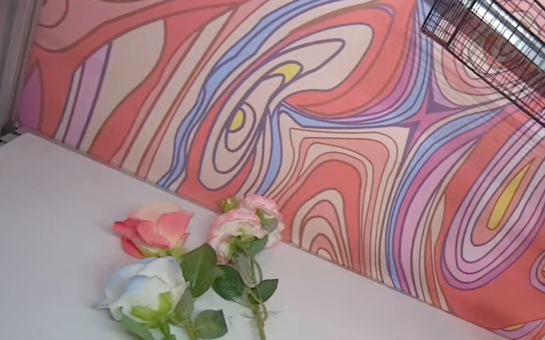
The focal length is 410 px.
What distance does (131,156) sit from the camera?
2.369 ft

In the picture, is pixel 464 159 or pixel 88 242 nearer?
pixel 88 242

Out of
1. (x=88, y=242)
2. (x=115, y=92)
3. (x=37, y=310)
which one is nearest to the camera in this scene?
(x=37, y=310)

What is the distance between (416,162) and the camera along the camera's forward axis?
0.68 meters

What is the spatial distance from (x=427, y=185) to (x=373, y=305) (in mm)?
220

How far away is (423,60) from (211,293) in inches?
17.33

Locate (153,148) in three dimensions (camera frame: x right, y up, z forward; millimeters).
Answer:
(-165, 24, 714)

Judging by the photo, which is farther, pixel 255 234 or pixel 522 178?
pixel 522 178

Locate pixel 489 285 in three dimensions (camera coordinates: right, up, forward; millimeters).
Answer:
(437, -217, 744)

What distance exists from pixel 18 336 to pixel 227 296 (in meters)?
0.20

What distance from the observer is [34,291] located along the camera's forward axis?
1.506 ft

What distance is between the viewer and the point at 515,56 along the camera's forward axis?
605mm

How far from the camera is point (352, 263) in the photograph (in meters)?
0.75

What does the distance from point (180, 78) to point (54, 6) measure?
6.15 inches

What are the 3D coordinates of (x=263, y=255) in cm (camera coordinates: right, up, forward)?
(-0.9, -12.3, 65.0)

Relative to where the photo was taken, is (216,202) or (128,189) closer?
(128,189)

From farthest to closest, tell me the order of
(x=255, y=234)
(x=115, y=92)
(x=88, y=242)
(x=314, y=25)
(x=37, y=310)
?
1. (x=115, y=92)
2. (x=314, y=25)
3. (x=255, y=234)
4. (x=88, y=242)
5. (x=37, y=310)

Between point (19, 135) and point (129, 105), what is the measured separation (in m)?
0.13

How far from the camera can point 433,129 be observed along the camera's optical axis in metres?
0.66

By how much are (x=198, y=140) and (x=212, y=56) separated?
12.0 cm

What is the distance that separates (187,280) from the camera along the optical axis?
0.51m

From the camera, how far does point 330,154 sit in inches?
27.32

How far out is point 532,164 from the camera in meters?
0.66
